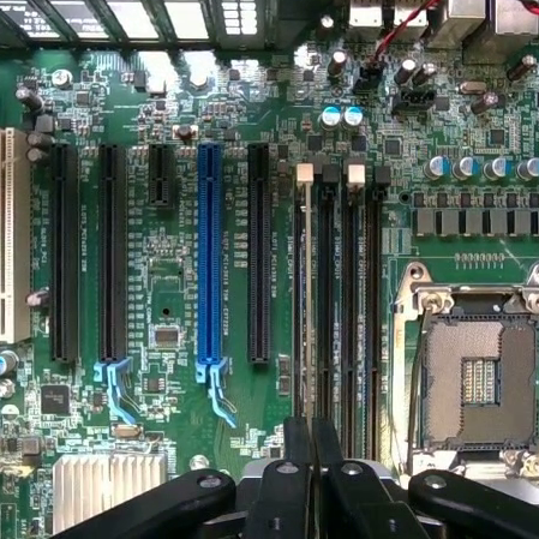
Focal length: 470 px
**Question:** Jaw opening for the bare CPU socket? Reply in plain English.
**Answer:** Maybe 4.8 centimetres.

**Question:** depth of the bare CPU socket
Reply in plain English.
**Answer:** About 20.4 centimetres from the camera.

